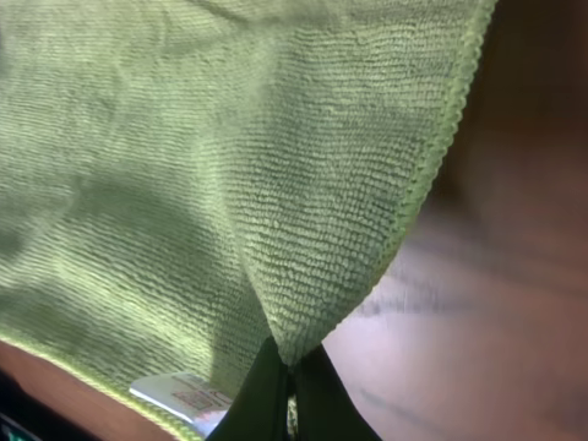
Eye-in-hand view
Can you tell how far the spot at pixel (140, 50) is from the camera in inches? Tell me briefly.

Somewhere near 7.1 in.

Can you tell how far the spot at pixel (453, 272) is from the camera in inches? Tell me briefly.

Somewhere near 5.7 in.

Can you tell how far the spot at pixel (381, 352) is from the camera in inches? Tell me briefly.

Somewhere near 6.7 in.

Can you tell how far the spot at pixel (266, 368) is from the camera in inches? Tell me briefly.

Somewhere near 2.9 in.

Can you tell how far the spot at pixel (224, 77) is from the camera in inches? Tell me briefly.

Somewhere near 6.3 in.

